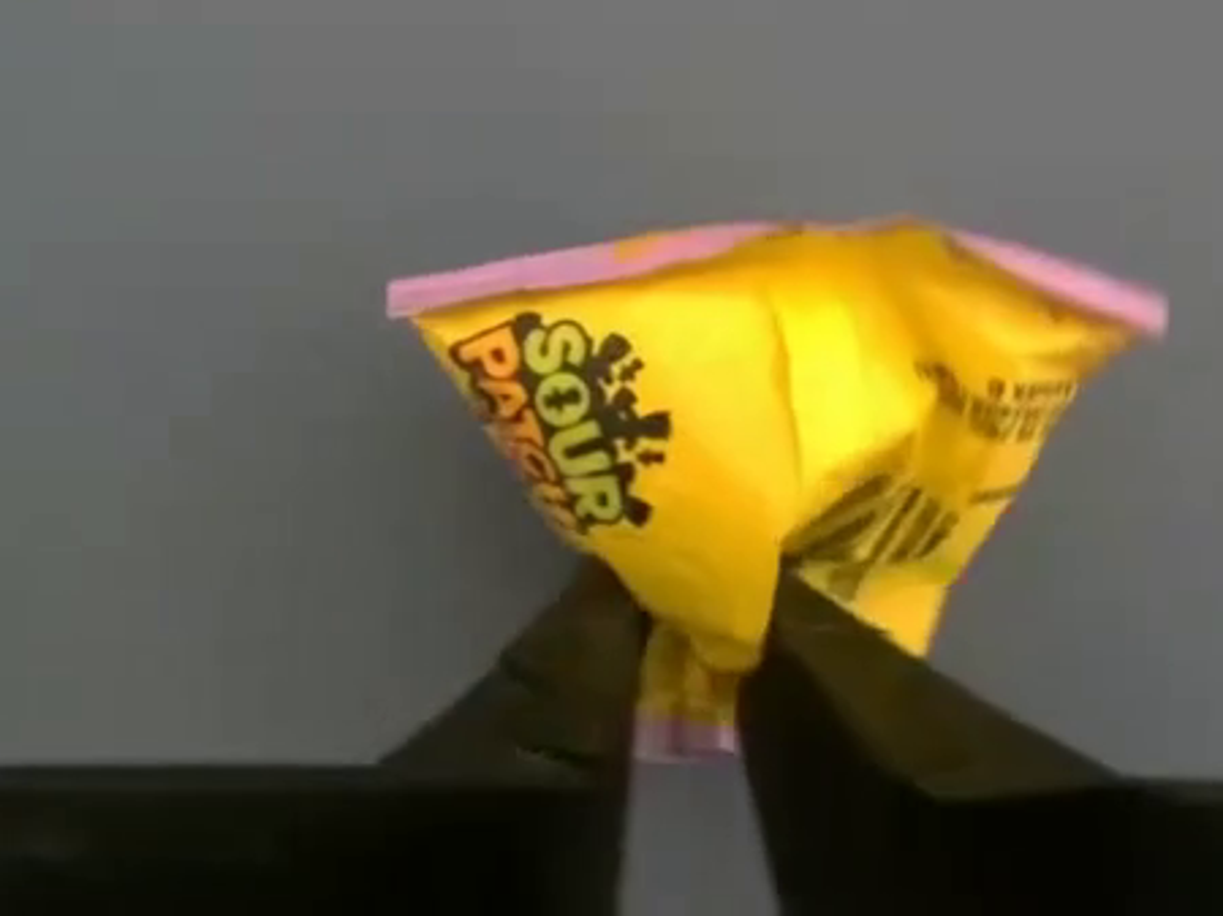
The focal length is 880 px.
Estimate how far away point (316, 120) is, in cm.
10.6
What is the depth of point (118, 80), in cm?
10.5
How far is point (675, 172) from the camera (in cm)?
10.8
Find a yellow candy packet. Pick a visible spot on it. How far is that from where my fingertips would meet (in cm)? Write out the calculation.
Where the fingertips would meet: at (694, 581), depth ≈ 10.9 cm
Yellow candy packet: at (770, 395), depth ≈ 7.6 cm
Forward = object depth - fingertip depth = 7.6 - 10.9 = -3.3 cm
Right of the fingertips ≈ 0.3 cm
Down from the fingertips ≈ -2.2 cm
Total distance = sqrt(forward^2 + right^2 + down^2) = sqrt((-3.3)^2 + 0.3^2 + (-2.2)^2) = 4.0 cm
